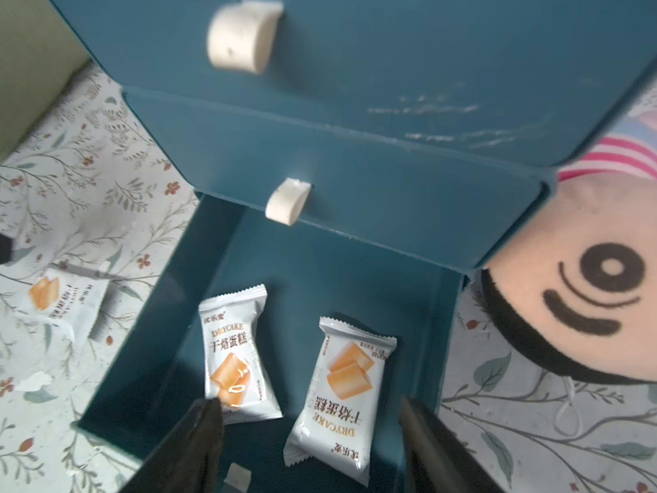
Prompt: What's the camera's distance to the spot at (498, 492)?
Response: Approximately 2.5 in

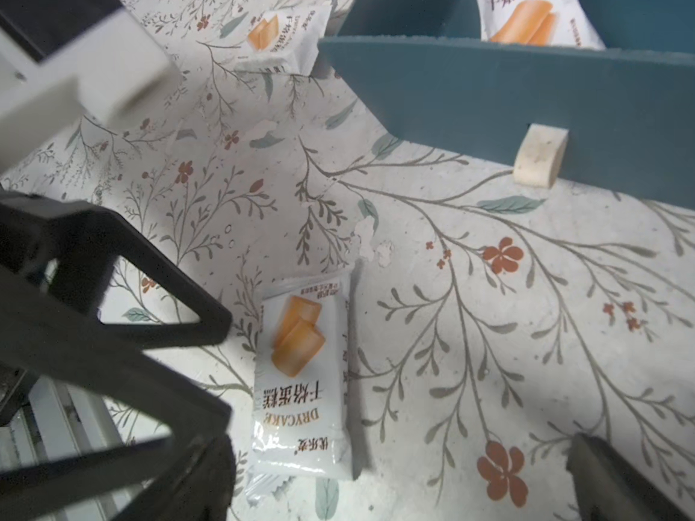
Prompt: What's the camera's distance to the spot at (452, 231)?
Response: Approximately 7.1 in

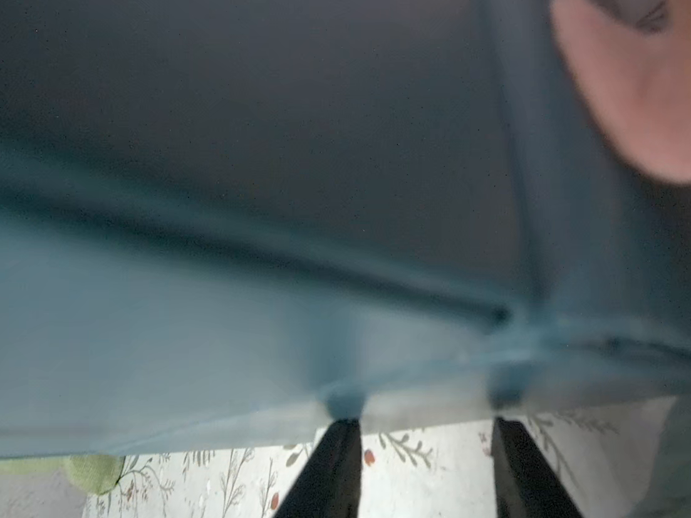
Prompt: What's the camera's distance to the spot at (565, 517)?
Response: Approximately 2.6 in

